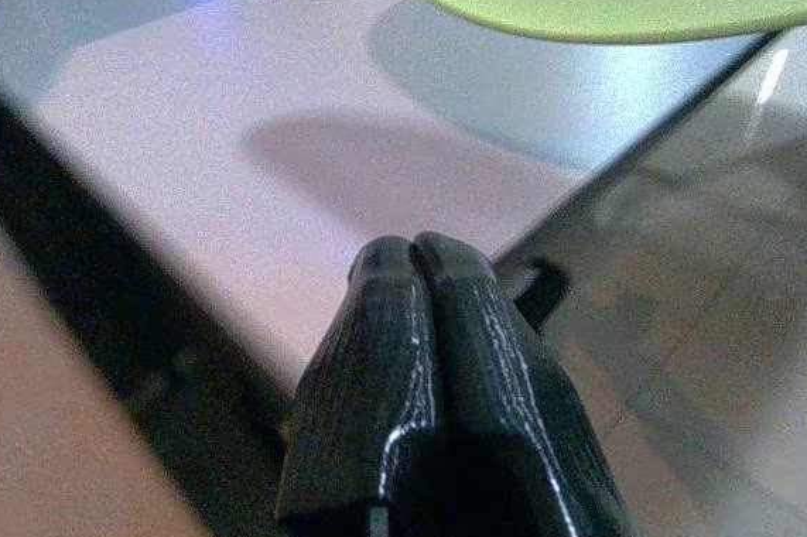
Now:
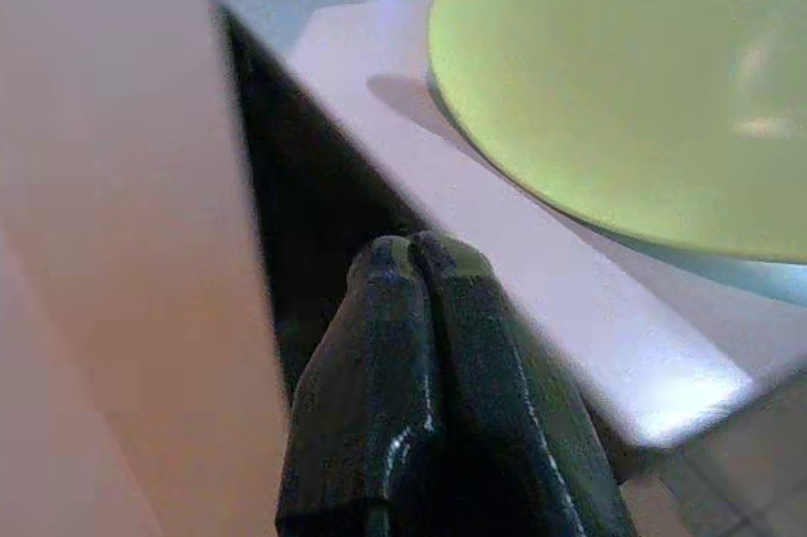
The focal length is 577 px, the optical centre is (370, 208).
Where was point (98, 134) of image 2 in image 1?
out of view
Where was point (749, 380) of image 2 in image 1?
hidden
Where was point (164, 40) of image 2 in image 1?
out of view
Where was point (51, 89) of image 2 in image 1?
out of view
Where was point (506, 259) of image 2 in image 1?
[252, 247]
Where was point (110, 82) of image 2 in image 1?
out of view
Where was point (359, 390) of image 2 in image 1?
on the gripper
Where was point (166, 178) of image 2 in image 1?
out of view
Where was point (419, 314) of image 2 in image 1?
on the gripper
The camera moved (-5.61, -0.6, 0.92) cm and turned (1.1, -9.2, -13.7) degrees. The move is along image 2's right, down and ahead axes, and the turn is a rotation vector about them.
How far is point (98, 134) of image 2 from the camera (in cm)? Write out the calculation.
Same point in image 1: out of view, so can't triangulate
Depth ≈ 20.5 cm
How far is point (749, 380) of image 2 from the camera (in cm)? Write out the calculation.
Same point in image 1: hidden, so can't triangulate
Depth ≈ 15.3 cm
